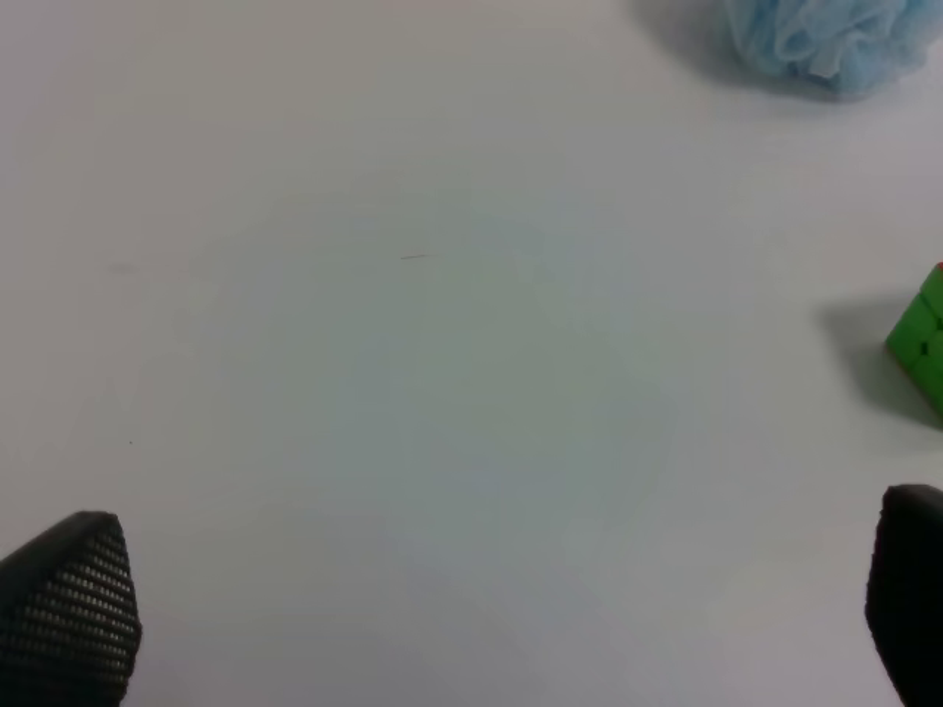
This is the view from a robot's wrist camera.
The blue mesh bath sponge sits 0.494 m from the camera.
